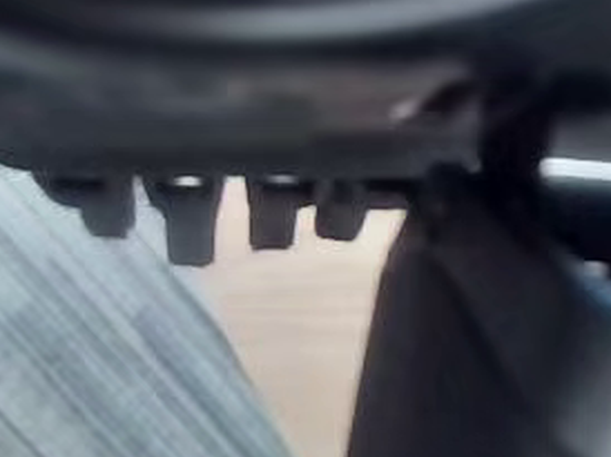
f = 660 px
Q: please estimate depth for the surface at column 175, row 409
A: 0.613m
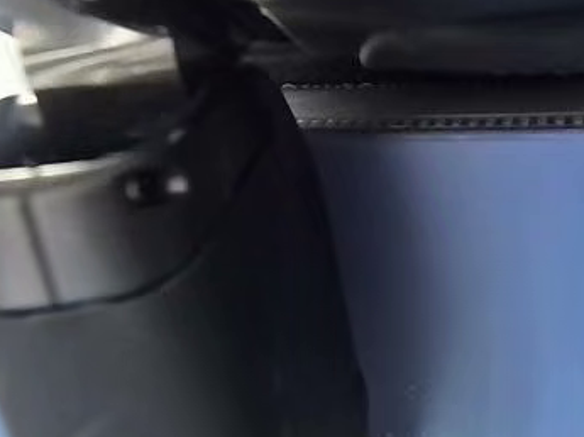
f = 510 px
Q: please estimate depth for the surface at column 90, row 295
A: 0.054m
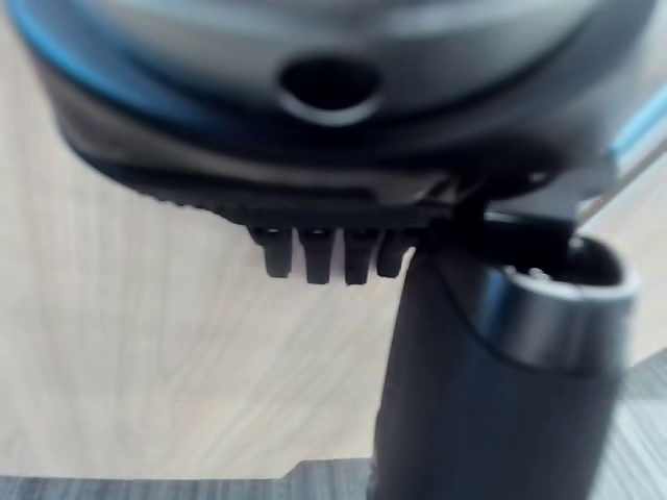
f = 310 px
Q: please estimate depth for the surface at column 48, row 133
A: 0.130m
